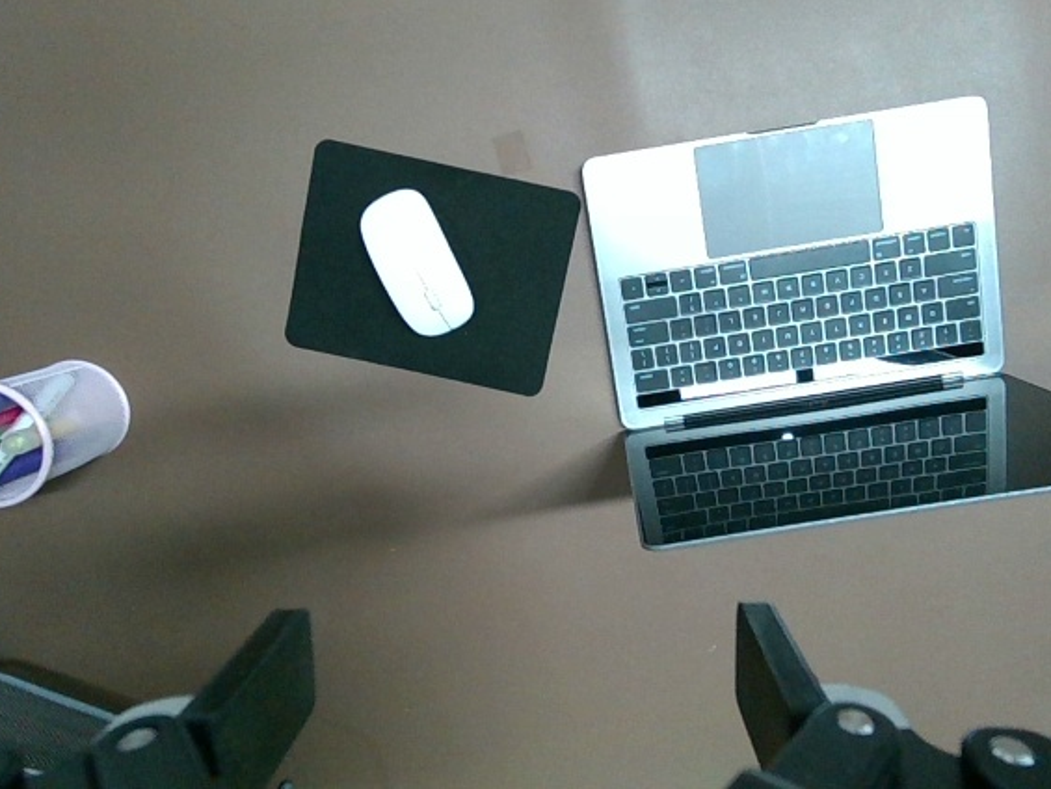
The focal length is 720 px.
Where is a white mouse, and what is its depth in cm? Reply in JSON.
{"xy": [415, 259], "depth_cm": 53.3}
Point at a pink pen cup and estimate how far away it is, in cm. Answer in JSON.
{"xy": [75, 428], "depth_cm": 52.7}
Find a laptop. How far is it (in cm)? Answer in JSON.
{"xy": [810, 268], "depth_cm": 54.7}
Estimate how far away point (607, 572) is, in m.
0.59
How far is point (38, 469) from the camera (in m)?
0.51
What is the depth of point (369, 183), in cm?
54.7
